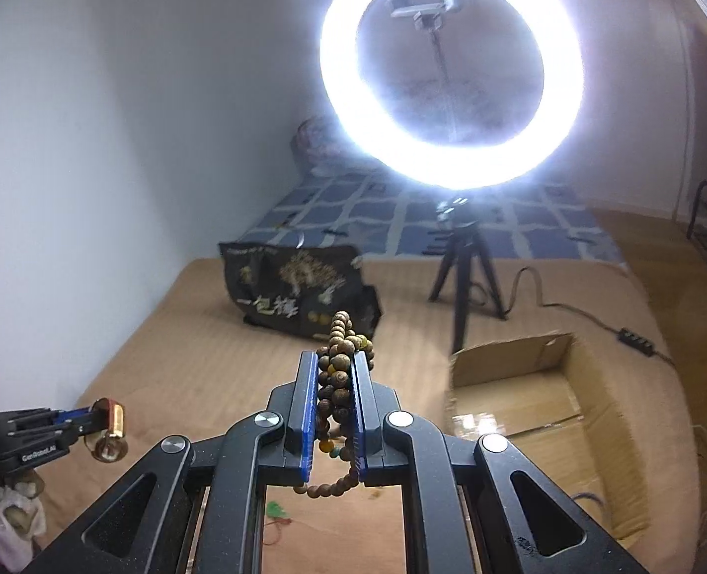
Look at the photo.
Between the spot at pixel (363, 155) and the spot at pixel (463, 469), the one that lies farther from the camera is the spot at pixel (363, 155).
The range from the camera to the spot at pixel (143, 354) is 0.46 metres.
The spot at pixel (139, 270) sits 0.54 metres from the camera.
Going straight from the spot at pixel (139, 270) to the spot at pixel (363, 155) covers 0.84 metres.
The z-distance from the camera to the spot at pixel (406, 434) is 0.07 metres.
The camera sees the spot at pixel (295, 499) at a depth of 0.26 metres.
